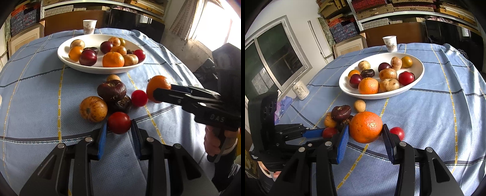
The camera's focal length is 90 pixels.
What's the distance from my viewpoint to the surface at (375, 59)? Answer in a sentence.
The depth is 13.6 inches.
Work out how far the blue cloth @ (433, 113) is from the camera's viewpoint. Tell me briefly.
5.8 inches, roughly.
Work out which of the surface at (436, 133) and the surface at (391, 88) is closer to the camera. Answer in a sentence.
That would be the surface at (436, 133).
